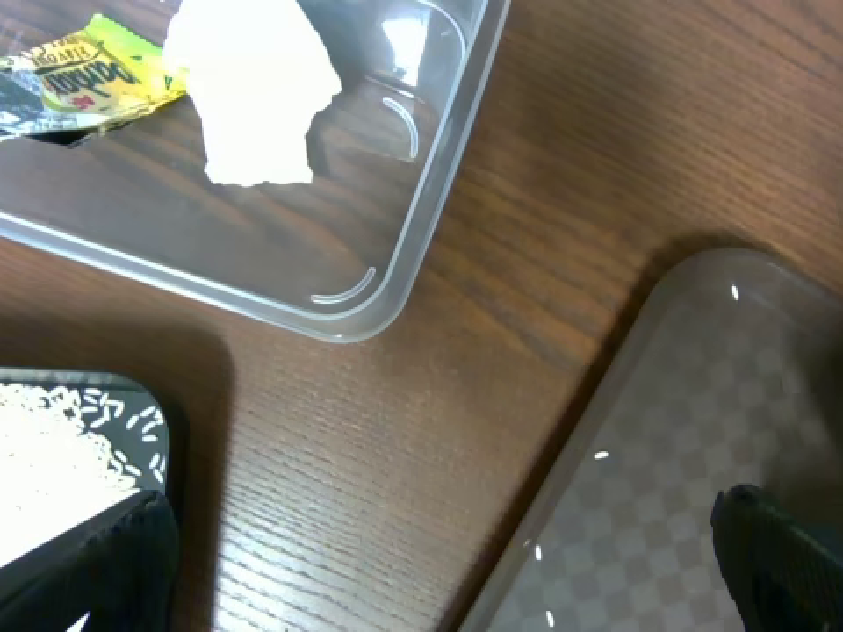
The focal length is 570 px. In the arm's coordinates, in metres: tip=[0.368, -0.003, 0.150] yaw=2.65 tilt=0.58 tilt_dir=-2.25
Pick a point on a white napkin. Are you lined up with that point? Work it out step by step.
White napkin: at (244, 44)
Going straight down, the gripper lands at: (399, 433)
Gap right in the image ≈ -0.066 m
Gap up in the image ≈ 0.152 m
Image right, in the arm's axes = (cos(yaw), sin(yaw)) = (cos(2.65), sin(2.65)) = (-0.882, 0.472)
Image up, in the arm's axes = (-sin(yaw), cos(yaw)) = (-0.472, -0.882)
Move = gap right × image right + gap up × image up = -0.066 × (-0.882, 0.472) + 0.152 × (-0.472, -0.882) = (-0.014, -0.165) m
Goal = tip + move = (0.368, -0.003) + (-0.014, -0.165) = (0.354, -0.168) m
Length of the move = √((-0.014)² + (-0.165)²) = 0.166 m
Lined up (within 0.02 m)? 0.166 ≥ 0.02, so no
